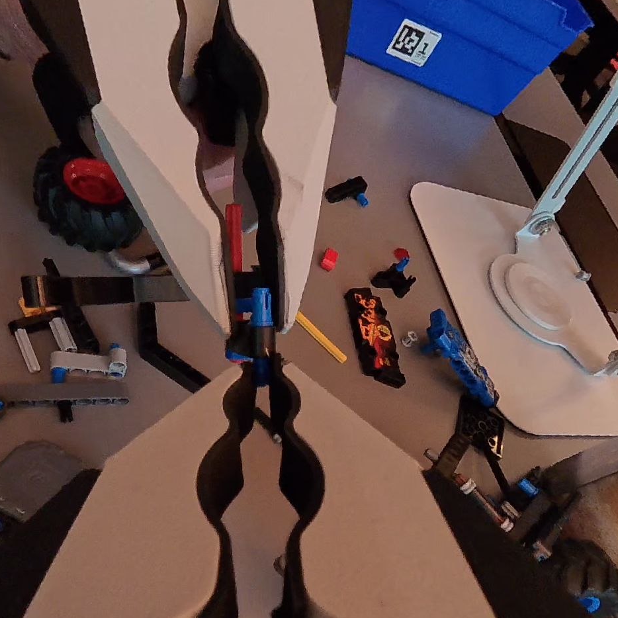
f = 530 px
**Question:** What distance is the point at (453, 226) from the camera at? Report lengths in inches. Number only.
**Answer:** 17.8

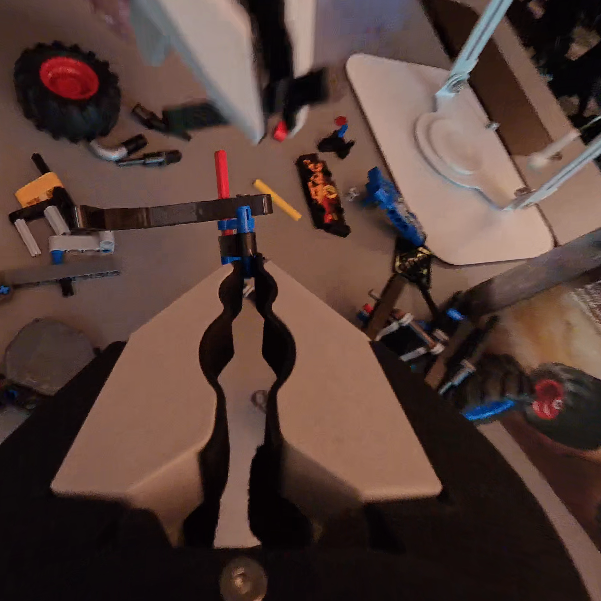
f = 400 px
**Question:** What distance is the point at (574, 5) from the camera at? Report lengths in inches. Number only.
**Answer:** 73.9

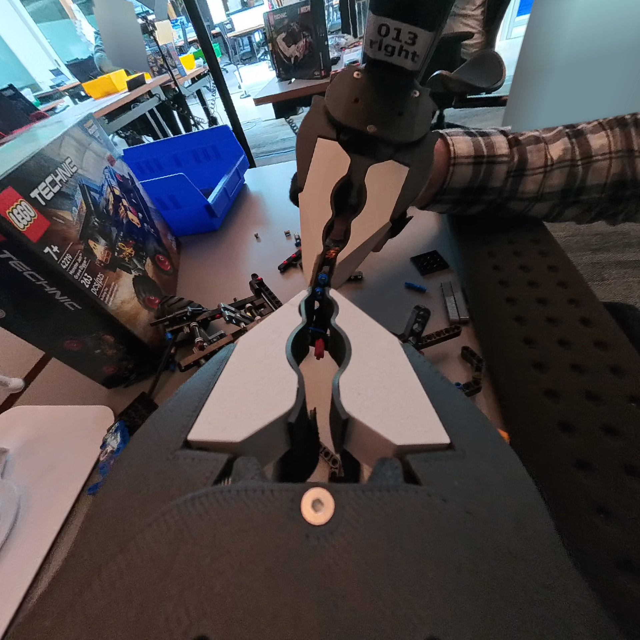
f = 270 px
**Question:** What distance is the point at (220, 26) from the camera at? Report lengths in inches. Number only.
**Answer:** 160.5

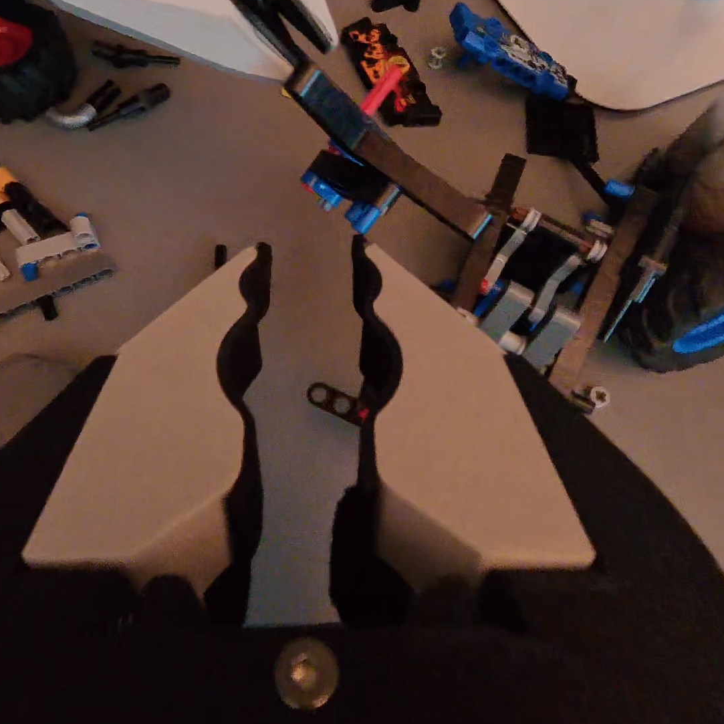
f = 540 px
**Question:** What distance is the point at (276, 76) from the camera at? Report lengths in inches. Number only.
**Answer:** 5.1

